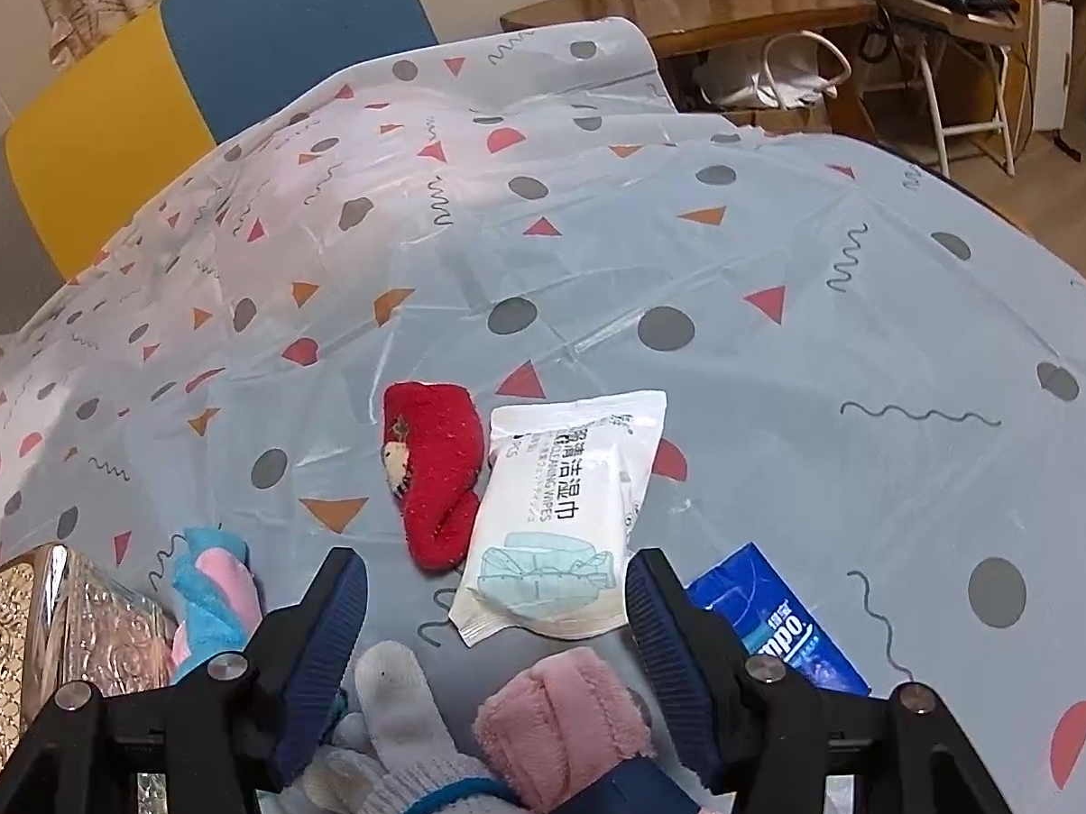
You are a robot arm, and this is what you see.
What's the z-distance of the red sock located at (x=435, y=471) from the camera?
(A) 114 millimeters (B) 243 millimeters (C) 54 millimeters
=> B
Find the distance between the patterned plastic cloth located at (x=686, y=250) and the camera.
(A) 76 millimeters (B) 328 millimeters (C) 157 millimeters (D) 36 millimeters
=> B
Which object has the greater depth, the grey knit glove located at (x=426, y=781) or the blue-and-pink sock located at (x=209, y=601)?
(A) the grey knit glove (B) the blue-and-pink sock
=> B
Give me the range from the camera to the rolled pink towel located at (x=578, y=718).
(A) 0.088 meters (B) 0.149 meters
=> B
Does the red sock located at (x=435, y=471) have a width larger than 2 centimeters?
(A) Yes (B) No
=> A
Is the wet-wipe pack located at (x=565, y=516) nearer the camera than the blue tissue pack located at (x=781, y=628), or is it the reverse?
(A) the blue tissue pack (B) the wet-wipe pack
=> A
